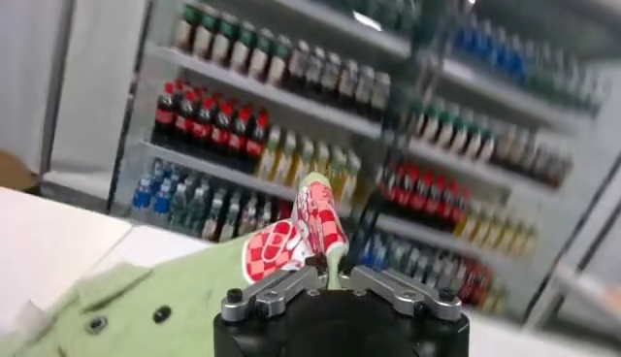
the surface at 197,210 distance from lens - 1.33 meters
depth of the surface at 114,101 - 1.75 meters
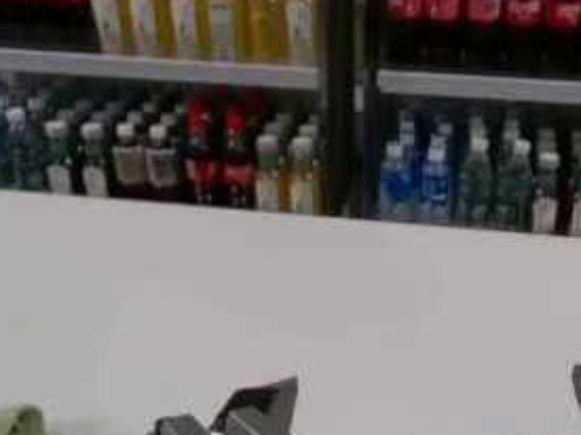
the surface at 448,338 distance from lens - 0.47 meters
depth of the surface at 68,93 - 1.67 meters
